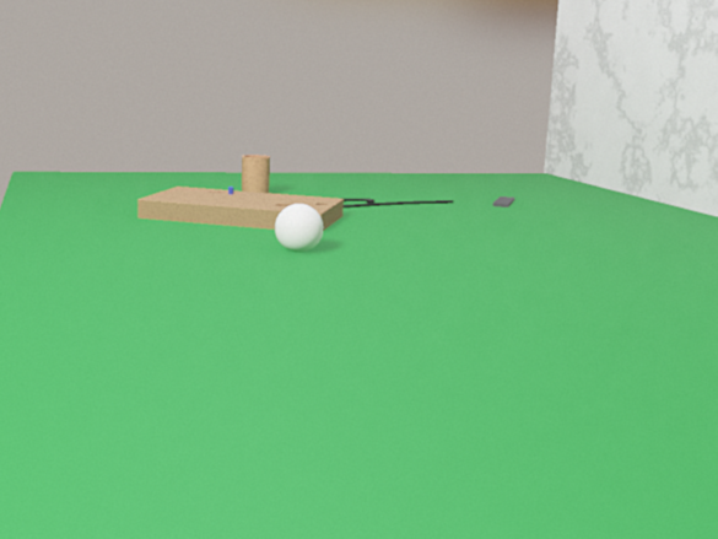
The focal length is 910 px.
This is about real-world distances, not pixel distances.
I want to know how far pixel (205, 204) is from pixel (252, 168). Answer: 19.6 cm
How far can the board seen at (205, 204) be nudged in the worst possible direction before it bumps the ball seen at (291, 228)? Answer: 7.5 cm
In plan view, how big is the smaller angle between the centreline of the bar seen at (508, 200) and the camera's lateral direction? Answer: 74 degrees
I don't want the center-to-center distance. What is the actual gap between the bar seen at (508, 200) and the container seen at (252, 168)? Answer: 27.8 cm
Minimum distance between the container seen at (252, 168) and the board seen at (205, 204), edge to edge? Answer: 9.0 cm
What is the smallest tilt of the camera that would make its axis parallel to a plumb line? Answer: 77 degrees
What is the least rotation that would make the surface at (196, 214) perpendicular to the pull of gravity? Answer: 90 degrees
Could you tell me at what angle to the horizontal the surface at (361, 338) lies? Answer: 0 degrees
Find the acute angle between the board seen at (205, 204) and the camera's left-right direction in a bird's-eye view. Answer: 11 degrees
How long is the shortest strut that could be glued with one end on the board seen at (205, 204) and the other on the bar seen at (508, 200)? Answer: 22.0 cm
